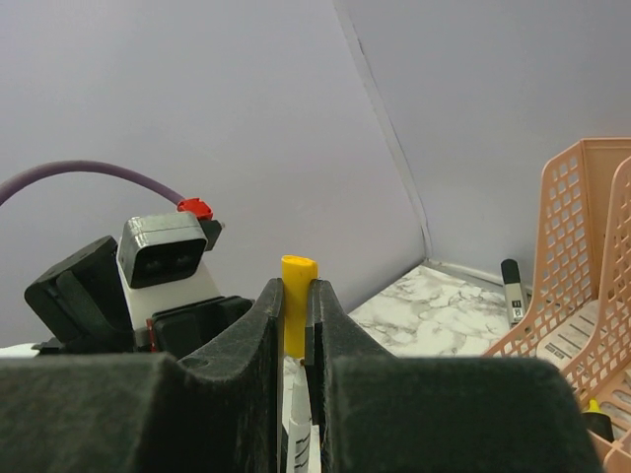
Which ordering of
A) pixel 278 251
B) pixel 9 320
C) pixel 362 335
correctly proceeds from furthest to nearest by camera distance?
1. pixel 278 251
2. pixel 9 320
3. pixel 362 335

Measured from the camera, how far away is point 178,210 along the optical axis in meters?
0.25

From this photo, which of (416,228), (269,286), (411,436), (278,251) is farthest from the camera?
(416,228)

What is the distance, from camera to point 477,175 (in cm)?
68.1

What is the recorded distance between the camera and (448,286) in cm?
78.6

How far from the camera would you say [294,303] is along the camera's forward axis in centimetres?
12.0

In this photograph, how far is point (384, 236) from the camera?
0.87m

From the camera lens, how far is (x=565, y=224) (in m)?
0.51

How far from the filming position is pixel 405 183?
86.0 cm

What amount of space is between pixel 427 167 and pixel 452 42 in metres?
0.25

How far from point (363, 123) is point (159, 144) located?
399mm

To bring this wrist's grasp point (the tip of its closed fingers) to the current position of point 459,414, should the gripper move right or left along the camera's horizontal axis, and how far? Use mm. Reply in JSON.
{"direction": "right", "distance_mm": 19}

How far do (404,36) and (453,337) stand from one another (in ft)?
1.71

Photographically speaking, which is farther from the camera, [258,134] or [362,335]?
[258,134]

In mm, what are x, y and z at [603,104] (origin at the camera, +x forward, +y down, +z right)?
(457, -159, 341)

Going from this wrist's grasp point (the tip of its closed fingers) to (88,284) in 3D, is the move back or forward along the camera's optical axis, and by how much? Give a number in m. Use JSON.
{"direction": "forward", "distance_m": 0.115}

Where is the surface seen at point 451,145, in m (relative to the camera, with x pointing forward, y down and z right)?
(0.698, -0.168, 0.241)

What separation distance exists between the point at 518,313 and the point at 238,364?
627mm

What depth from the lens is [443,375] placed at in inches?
1.33

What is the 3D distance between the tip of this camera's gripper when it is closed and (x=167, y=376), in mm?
116

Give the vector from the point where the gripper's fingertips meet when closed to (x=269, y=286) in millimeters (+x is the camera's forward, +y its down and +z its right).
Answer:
(-18, -2, -9)

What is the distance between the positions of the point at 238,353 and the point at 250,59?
27.41 inches

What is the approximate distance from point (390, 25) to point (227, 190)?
41.2cm

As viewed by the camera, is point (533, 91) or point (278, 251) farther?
point (278, 251)

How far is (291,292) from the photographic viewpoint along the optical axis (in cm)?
13.2

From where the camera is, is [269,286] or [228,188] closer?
[269,286]

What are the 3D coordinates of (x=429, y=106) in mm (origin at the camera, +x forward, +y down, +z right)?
(696, -237, 202)
